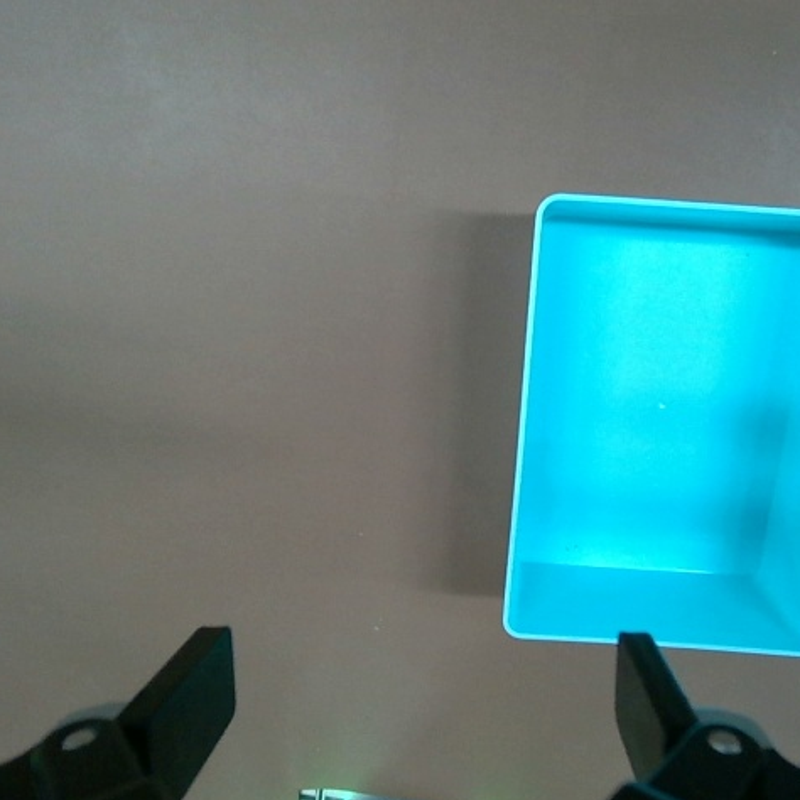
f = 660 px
[INFO] horizontal and vertical end effector correction for the teal bin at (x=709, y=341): 20 cm right / 7 cm up
[INFO] the teal bin approach depth from the jaw tips: 37 cm
